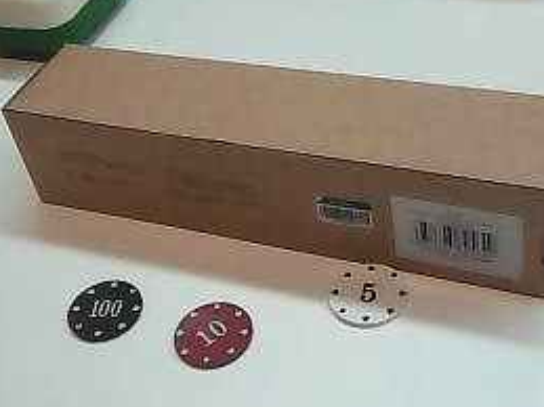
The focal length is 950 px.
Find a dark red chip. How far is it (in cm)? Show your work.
Position in the image: (215, 332)
Opposite edges: (173, 335), (253, 335)
Apparent size = 253 - 173 = 80 px
Physical size ≈ 3.9 cm
Depth = focal length * physical size / apparent size = 950 * 3.9 / 80 = 46.3 cm
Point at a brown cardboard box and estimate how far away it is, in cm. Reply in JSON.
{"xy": [448, 183], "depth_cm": 41.8}
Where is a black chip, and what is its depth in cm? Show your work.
Position in the image: (103, 311)
Opposite edges: (68, 311), (139, 311)
Apparent size = 139 - 68 = 71 px
Physical size ≈ 3.8 cm
Depth = focal length * physical size / apparent size = 950 * 3.8 / 71 = 50.8 cm
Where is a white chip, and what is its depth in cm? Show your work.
Position in the image: (368, 294)
Opposite edges: (330, 295), (408, 295)
Apparent size = 408 - 330 = 78 px
Physical size ≈ 3.7 cm
Depth = focal length * physical size / apparent size = 950 * 3.7 / 78 = 45.1 cm
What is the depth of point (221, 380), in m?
0.44
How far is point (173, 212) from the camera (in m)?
0.51
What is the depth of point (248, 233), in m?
0.50
